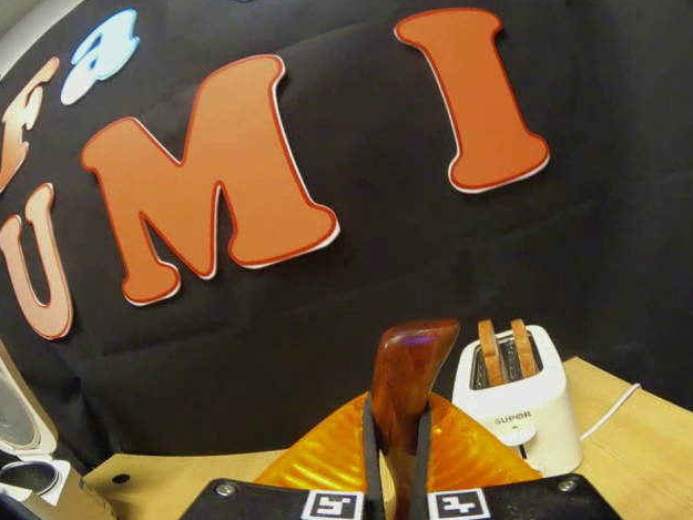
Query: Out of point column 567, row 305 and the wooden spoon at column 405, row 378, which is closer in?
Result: wooden spoon at column 405, row 378
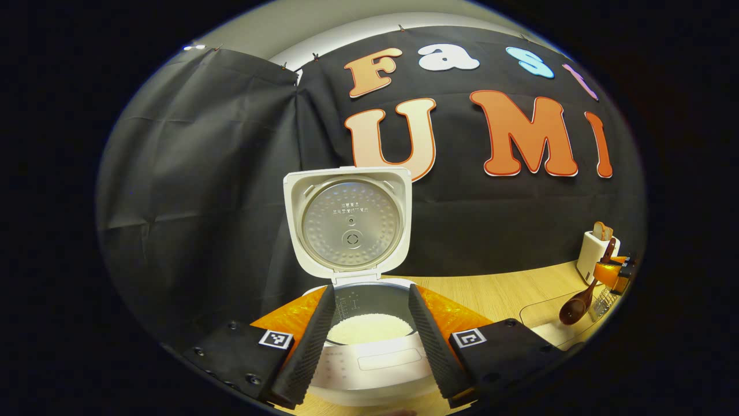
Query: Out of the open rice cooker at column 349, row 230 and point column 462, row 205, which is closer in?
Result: open rice cooker at column 349, row 230
